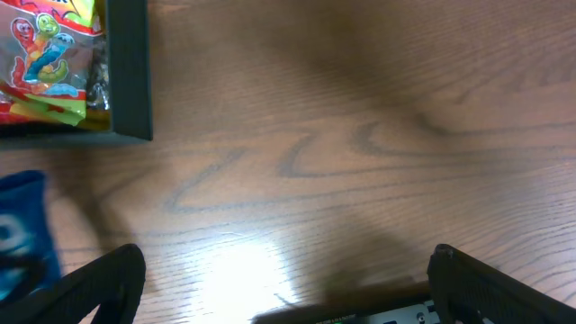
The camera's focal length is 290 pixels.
Query: Where does the Haribo bag @ [50, 32] sit laterally compared with the fingertips in centimetres?
Result: 20.7 left
Query: What distance along the pointing axis separates the jaws from the Haribo bag @ [50, 32] in centimetres? Just the number.
Result: 20.4
